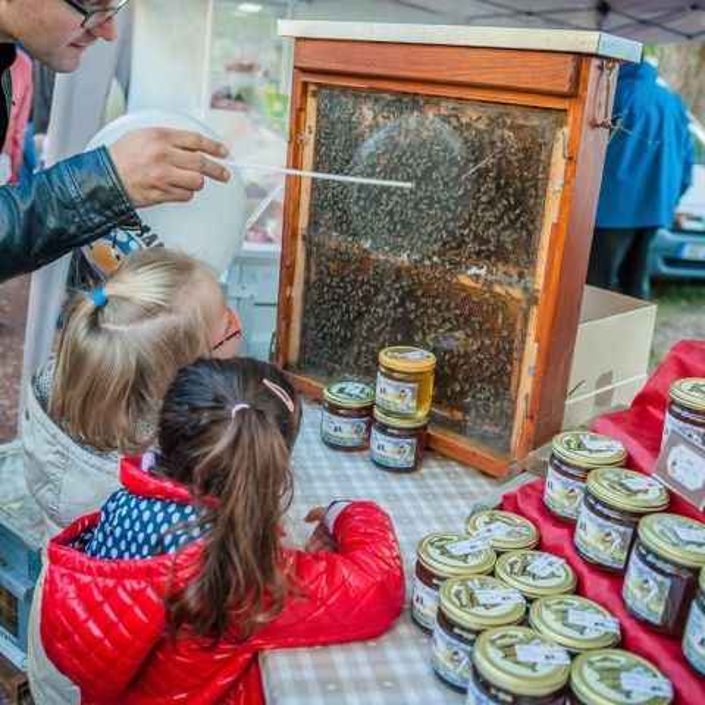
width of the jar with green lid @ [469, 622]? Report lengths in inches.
3.0 inches.

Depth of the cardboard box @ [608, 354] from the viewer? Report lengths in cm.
194.6 centimetres.

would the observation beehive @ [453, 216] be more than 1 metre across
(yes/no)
No.

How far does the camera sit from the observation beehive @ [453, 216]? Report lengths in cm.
177.1 centimetres.

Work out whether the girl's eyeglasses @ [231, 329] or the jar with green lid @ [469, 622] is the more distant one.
The girl's eyeglasses.

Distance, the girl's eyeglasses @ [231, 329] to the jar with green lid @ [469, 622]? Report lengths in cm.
52.2 centimetres.

